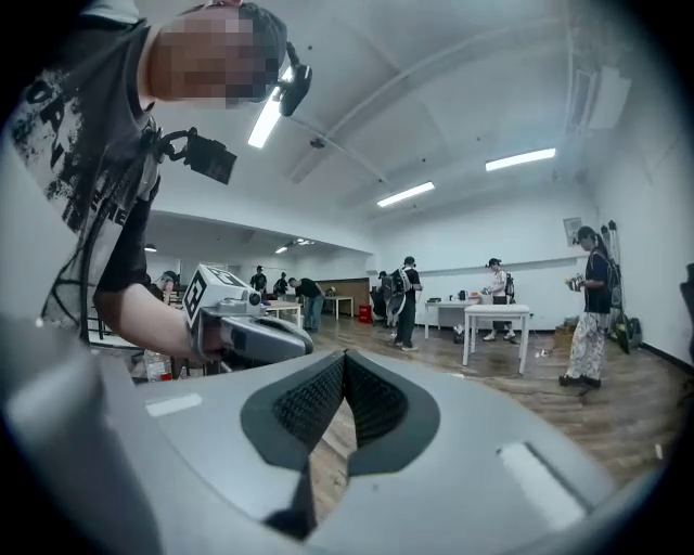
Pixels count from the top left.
Work out how far the spot at (301,216) is from the camera's viewpoint.
=> 3.45 m.
How distant is the spot at (301,216) from the spot at (427,372)?
=> 3.75 m.
Guess how far the spot at (357,245) is from the lens.
=> 4.74 m.
Length of the straight line joining the spot at (297,214) and the spot at (407,255)?
=> 3.21 m.
For my depth test, please say which of the spot at (407,255) and the spot at (455,137) is the farther object.
=> The spot at (407,255).
I want to know how far the spot at (427,372) is from the camera.
=> 0.07 m.
If I'm looking through this camera, how far away is the spot at (308,224)?
=> 3.57 m.
What depth would a depth sensor at the camera report for the spot at (297,214)?
=> 3.37 m.
